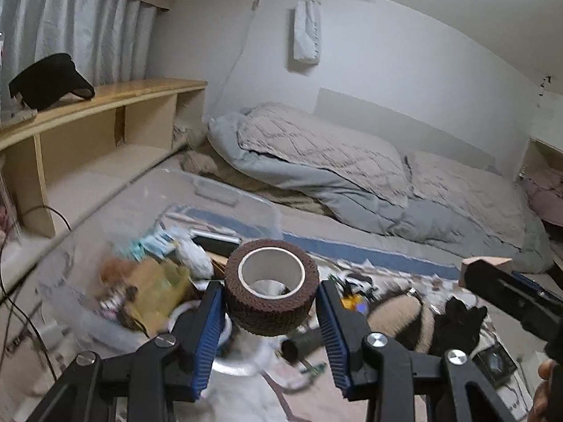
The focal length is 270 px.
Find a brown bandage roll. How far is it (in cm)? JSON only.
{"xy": [259, 260], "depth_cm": 13.2}
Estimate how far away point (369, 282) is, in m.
0.568
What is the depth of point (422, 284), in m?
0.670
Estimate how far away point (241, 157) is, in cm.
92.7
